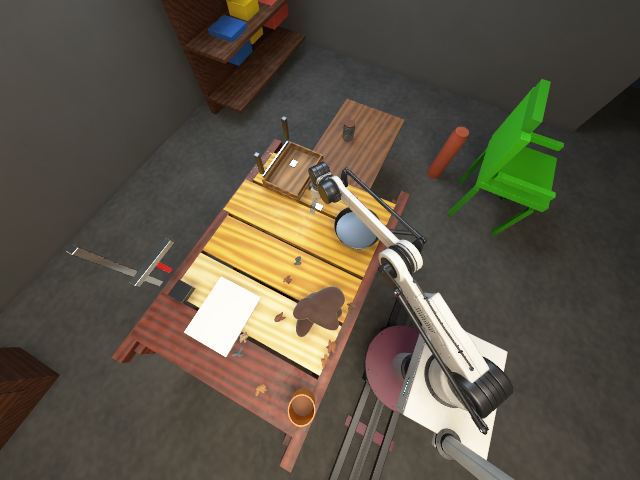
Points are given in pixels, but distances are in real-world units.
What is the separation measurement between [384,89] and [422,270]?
204.3 centimetres

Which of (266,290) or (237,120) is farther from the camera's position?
(237,120)

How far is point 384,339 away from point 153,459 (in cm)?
156.5

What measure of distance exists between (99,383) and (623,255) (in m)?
4.041

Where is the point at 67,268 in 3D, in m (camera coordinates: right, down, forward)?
(-1.950, 0.220, 1.939)

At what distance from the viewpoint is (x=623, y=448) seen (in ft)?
5.139

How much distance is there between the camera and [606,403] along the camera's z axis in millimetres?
1657

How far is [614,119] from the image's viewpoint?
263.8cm

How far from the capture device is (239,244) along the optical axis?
1270mm

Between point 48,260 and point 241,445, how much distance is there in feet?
6.558

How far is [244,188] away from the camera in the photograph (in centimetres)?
139.6

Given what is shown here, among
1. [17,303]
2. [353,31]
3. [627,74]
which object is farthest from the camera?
[353,31]

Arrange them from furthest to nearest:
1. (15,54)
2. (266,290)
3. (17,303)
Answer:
(17,303) > (15,54) > (266,290)

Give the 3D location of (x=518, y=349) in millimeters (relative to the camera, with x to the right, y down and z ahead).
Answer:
(1402, 773, 1773)

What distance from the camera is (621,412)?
64.54 inches

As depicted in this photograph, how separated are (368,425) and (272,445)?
604 millimetres

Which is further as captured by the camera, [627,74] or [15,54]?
[627,74]

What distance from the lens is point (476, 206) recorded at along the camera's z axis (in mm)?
2210

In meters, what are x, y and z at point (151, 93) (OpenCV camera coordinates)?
(-1.416, -1.231, 2.111)

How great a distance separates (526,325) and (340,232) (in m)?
1.643

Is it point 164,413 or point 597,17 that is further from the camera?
point 597,17

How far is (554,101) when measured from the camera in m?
2.412

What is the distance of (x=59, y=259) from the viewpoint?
1.965 m
